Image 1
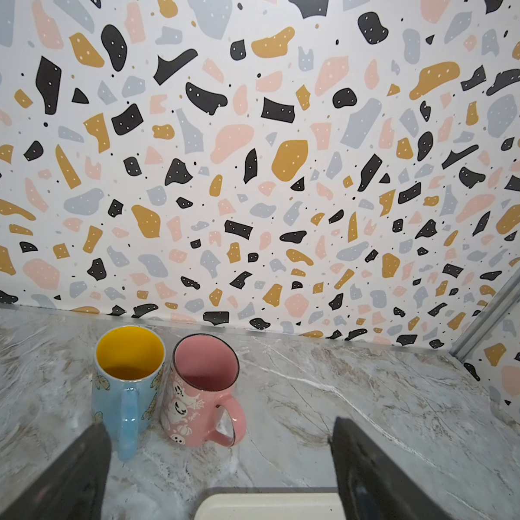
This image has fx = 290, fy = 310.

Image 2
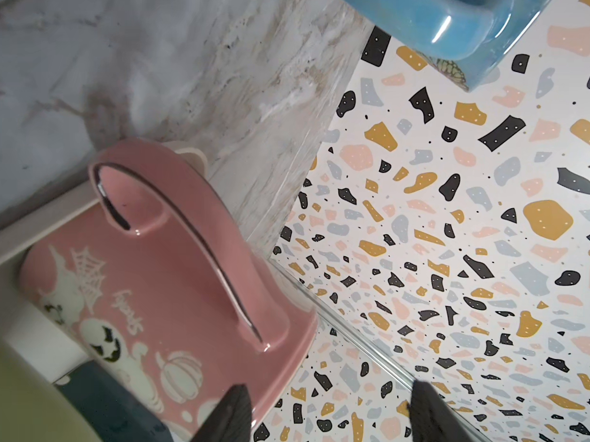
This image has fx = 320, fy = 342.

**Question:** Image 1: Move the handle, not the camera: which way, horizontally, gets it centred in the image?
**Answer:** Right.

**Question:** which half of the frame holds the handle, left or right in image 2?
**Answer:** Left.

